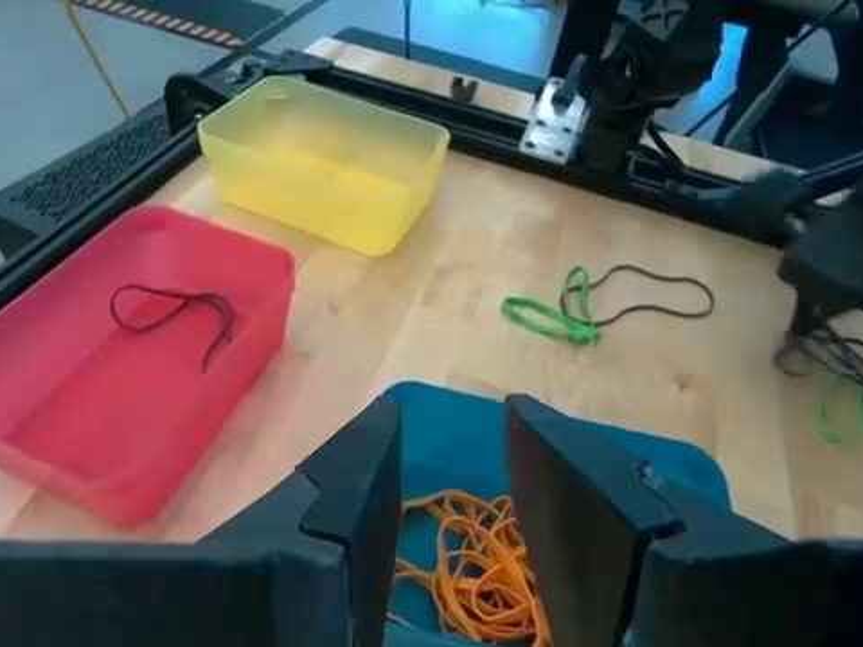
Does the red basket @ (90, 403) come before or after the image centre in a right-to-left scan?
=> after
Where, right or left, would the red basket @ (90, 403) be in a top-bottom flipped copy of the picture?
=> left
